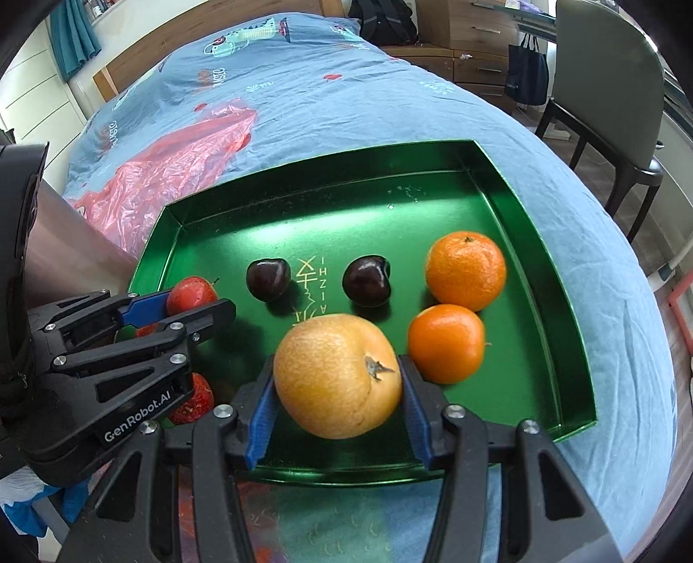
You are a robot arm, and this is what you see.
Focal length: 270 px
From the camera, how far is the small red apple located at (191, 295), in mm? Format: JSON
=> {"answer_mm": 138}
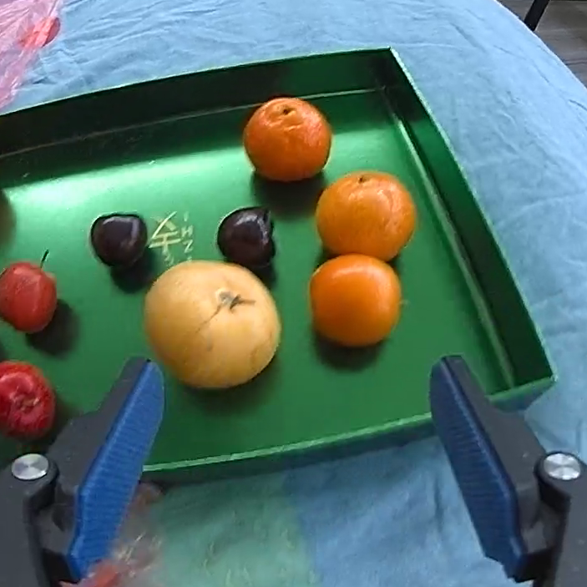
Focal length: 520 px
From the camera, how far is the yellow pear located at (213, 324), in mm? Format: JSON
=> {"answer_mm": 183}
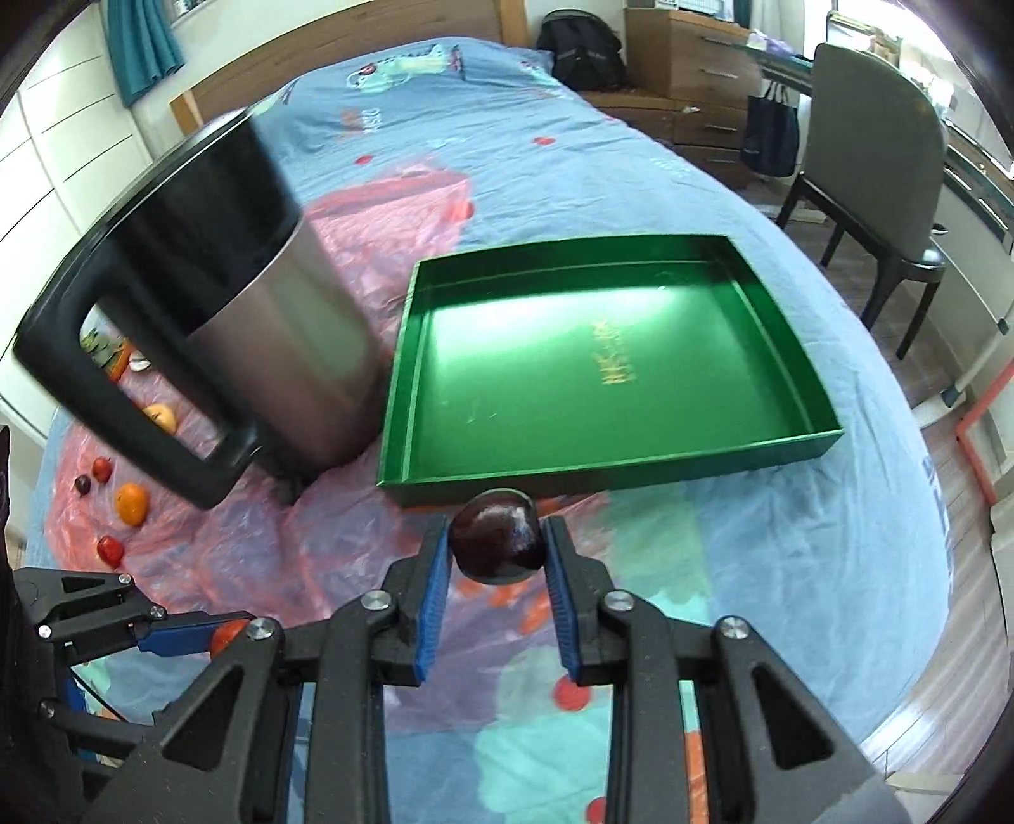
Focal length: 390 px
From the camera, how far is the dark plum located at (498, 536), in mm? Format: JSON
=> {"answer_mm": 103}
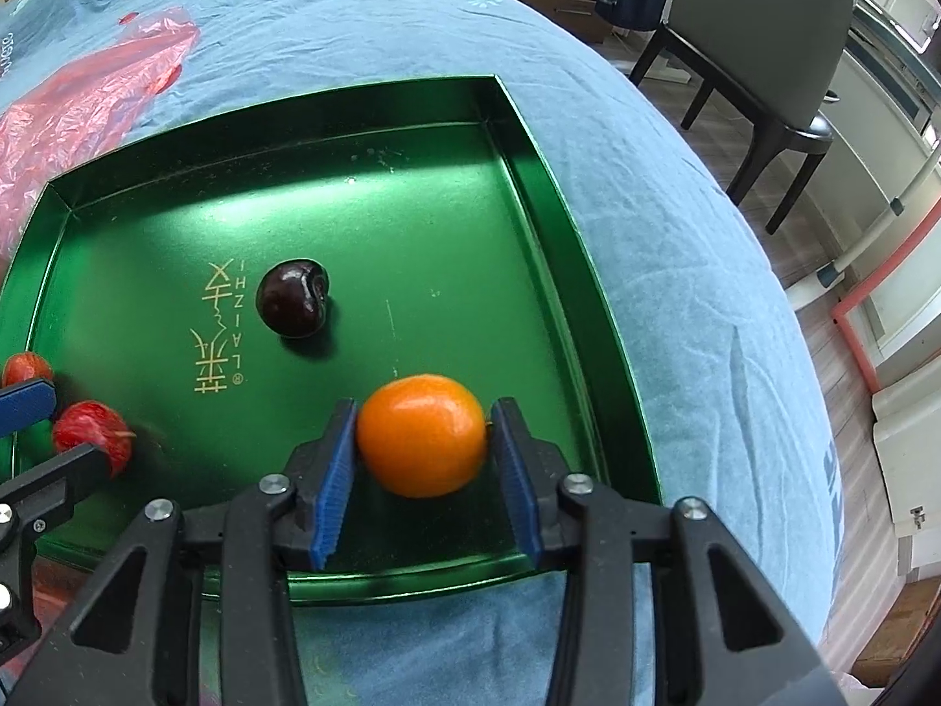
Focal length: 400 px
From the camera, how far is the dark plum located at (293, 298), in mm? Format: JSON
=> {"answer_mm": 135}
